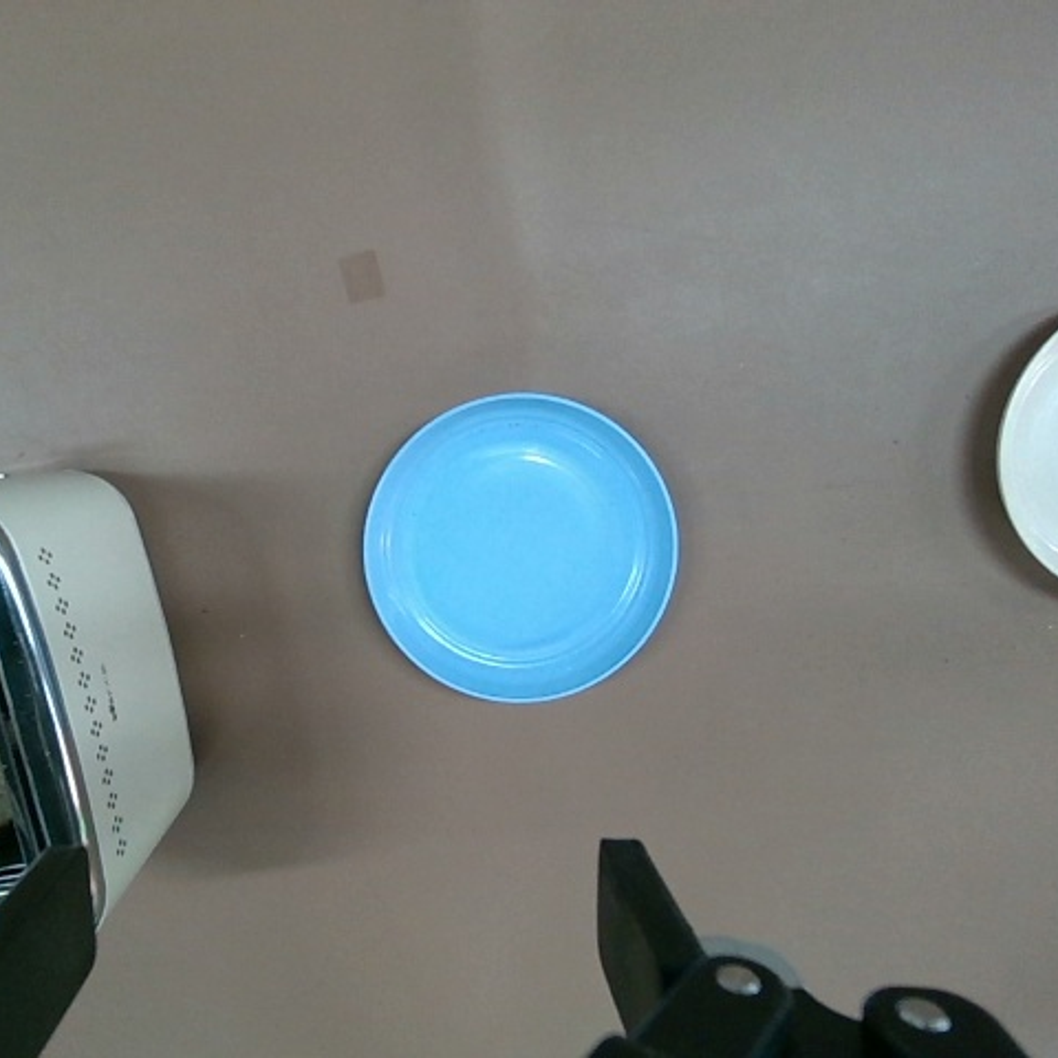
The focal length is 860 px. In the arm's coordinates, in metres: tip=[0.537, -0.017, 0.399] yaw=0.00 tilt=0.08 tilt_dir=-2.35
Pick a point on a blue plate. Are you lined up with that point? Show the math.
Blue plate: pixel (519, 527)
Spot straight below the gripper: (423, 546)
Error right in the image ≈ 0.061 m
Error up in the image ≈ 0.011 m
Image right, in the arm's axes = (cos(yaw), sin(yaw)) = (cos(0.00), sin(0.00)) = (1.000, 0.000)
Image up, in the arm's axes = (-sin(yaw), cos(yaw)) = (0.000, 1.000)
Move = error right × image right + error up × image up = 0.061 × (1.000, 0.000) + 0.011 × (0.000, 1.000) = (0.061, 0.011) m
New position = tip + move = (0.537, -0.017) + (0.061, 0.011) = (0.598, -0.006) m
Distance to move = √(0.061² + 0.011²) = 0.062 m
Lined up (within 0.02 m)? 0.062 ≥ 0.02, so no
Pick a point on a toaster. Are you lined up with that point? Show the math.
Toaster: pixel (18, 563)
Spot straight below the gripper: (423, 546)
Error right in the image ≈ -0.186 m
Error up in the image ≈ 0.020 m
Image right, in the arm's axes = (cos(yaw), sin(yaw)) = (cos(0.00), sin(0.00)) = (1.000, 0.000)
Image up, in the arm's axes = (-sin(yaw), cos(yaw)) = (0.000, 1.000)
Move = error right × image right + error up × image up = -0.186 × (1.000, 0.000) + 0.020 × (0.000, 1.000) = (-0.186, 0.020) m
New position = tip + move = (0.537, -0.017) + (-0.186, 0.020) = (0.351, 0.003) m
Distance to move = √((-0.186)² + 0.020²) = 0.187 m
Lined up (within 0.02 m)? 0.187 ≥ 0.02, so no
